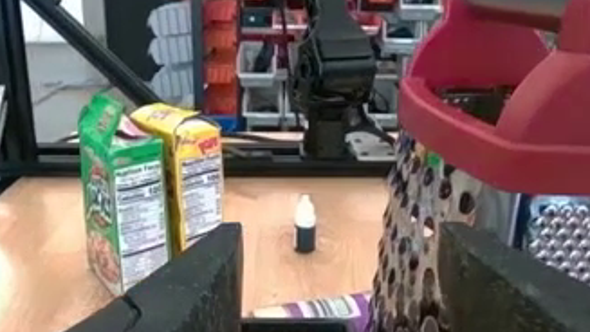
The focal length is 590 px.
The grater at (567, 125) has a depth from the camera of 16.5 centimeters.
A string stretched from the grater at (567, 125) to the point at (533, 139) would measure 1.0 centimeters.
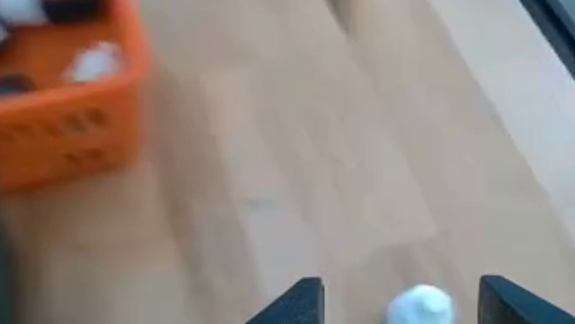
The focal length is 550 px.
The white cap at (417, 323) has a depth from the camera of 14.3 centimeters.
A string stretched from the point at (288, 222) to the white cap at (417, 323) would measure 7.1 centimeters.
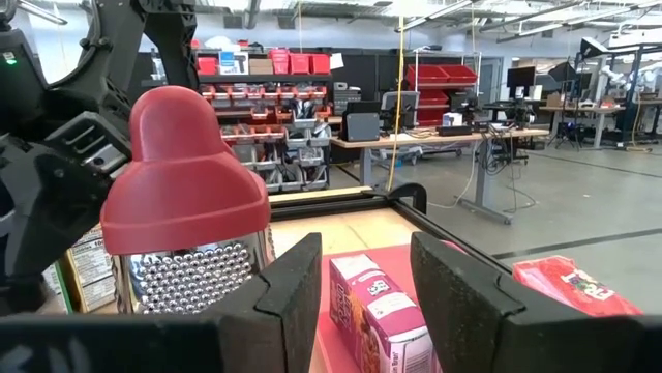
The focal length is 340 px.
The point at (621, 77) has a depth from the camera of 497.0 centimeters.
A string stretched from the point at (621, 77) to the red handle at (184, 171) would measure 675.3 centimeters.
